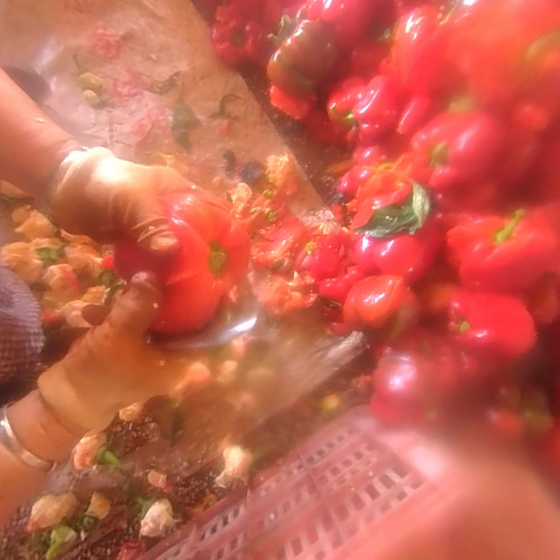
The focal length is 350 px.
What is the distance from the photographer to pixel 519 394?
0.485m

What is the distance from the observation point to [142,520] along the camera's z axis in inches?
18.08

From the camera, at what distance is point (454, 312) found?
470mm

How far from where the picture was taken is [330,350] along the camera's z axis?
1.720ft

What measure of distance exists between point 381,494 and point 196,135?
1.782 ft

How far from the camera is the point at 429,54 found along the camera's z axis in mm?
428

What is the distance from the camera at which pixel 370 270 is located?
1.668 feet

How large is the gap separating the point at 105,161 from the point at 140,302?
4.43 inches

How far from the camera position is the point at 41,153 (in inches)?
10.23

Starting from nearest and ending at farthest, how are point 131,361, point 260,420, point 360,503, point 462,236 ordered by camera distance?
point 131,361, point 360,503, point 462,236, point 260,420

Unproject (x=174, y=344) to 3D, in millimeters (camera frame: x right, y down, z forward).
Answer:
(-81, 50, 268)

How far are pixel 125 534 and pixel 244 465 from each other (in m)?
0.173

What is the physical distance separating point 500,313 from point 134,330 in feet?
1.336

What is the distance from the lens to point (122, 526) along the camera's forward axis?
0.458m

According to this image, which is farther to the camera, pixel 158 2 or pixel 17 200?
pixel 158 2

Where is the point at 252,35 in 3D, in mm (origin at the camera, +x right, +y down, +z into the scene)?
(-46, -406, 580)

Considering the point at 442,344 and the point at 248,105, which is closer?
the point at 442,344

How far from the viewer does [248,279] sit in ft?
1.719

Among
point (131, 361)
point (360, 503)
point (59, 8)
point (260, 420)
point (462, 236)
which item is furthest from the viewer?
point (59, 8)

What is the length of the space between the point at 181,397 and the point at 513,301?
1.415 feet

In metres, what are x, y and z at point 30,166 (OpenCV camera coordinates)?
(-0.187, -0.085, 0.262)

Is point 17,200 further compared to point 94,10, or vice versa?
point 94,10

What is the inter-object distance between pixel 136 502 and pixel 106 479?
5.2 centimetres
